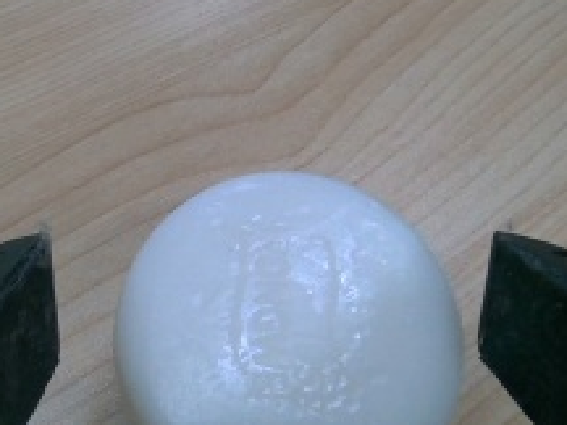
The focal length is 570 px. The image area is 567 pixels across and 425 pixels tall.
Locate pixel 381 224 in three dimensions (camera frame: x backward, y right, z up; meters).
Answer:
(-0.112, 0.018, -0.002)

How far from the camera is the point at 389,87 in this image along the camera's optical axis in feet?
0.576

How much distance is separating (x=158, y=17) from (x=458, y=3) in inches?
3.82

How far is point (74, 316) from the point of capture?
13.2cm

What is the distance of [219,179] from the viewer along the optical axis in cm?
15.4

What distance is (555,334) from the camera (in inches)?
3.36

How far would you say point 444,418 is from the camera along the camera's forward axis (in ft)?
0.324

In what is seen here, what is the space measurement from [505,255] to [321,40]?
0.108 meters

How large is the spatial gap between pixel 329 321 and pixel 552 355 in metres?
0.034

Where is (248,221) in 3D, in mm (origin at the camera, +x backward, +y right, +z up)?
(-109, -7, -2)

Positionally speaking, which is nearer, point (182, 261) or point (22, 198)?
point (182, 261)

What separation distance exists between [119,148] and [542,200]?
0.115 m

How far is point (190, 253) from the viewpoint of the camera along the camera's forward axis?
10.4cm

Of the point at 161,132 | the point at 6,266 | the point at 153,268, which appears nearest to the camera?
the point at 6,266

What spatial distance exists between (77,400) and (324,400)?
0.062 meters

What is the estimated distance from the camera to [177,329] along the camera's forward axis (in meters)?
0.096

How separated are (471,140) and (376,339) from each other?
8.9 cm

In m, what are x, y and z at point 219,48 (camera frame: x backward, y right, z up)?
(-0.177, -0.020, 0.051)

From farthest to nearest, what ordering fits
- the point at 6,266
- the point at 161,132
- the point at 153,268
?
1. the point at 161,132
2. the point at 153,268
3. the point at 6,266

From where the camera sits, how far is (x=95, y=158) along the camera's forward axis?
0.503ft

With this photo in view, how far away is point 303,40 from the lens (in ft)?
0.595

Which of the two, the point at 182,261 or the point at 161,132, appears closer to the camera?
the point at 182,261

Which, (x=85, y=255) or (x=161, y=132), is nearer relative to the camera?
(x=85, y=255)
